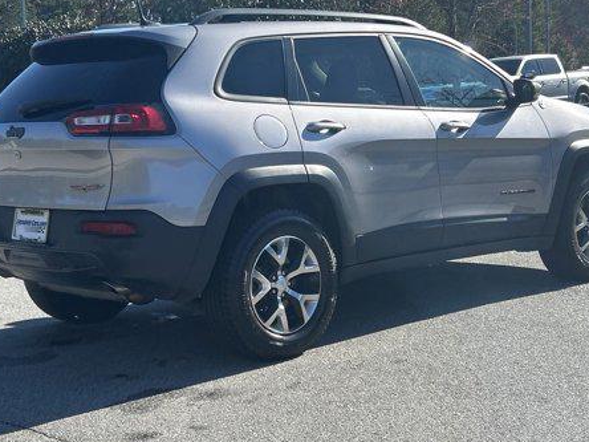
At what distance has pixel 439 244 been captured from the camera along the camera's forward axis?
20.1 feet

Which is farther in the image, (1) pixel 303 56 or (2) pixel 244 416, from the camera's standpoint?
(1) pixel 303 56

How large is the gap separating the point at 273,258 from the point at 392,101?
1.37 m

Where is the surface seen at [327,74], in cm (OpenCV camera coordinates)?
(19, -86, 577)

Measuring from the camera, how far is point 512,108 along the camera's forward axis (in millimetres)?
6669

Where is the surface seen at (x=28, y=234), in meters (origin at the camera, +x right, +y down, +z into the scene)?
(-1.40, 0.07, 5.14)

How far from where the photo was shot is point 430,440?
4153 millimetres

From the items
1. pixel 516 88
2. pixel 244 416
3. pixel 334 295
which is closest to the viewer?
pixel 244 416

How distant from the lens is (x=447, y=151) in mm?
6149

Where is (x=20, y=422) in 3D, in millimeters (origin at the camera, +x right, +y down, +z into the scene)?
(-1263, 929, 4526)

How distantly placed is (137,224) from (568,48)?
49540mm

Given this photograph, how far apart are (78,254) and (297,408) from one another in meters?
1.33

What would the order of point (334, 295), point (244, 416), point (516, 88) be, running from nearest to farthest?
point (244, 416), point (334, 295), point (516, 88)

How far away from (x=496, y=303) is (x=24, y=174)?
3239 mm

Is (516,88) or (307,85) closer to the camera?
(307,85)

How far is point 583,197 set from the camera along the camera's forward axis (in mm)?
7041

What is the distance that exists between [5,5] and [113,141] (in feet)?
145

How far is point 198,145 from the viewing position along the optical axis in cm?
491

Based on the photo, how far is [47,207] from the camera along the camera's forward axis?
5047 millimetres

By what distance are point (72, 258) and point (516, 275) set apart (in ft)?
12.8

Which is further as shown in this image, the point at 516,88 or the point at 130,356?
the point at 516,88

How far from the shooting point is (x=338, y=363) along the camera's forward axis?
534 centimetres

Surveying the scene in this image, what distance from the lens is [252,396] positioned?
4.80 m
